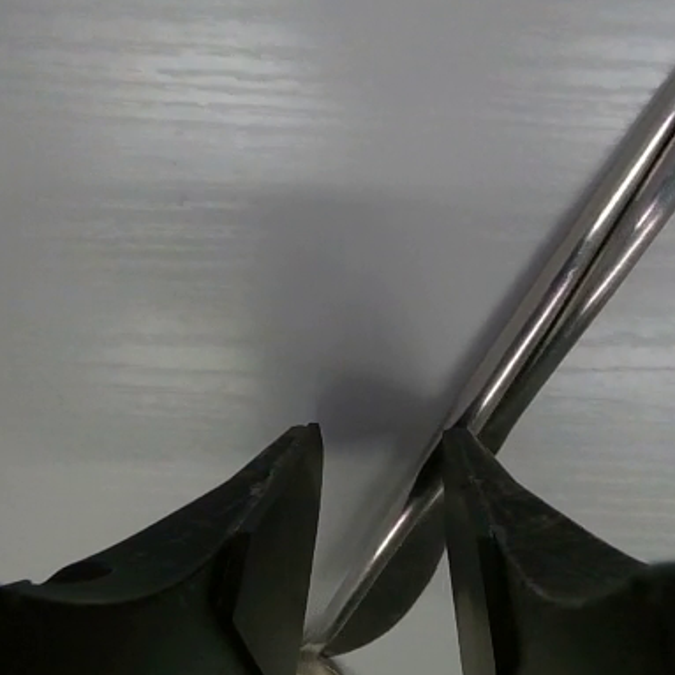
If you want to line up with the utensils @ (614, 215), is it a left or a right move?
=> Pretty sure it's right.
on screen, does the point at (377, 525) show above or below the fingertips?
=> The point at (377, 525) appears below the fingertips in the camera image.
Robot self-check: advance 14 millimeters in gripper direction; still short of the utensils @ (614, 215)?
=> yes
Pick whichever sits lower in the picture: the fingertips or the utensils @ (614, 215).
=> The fingertips are lower in the picture.
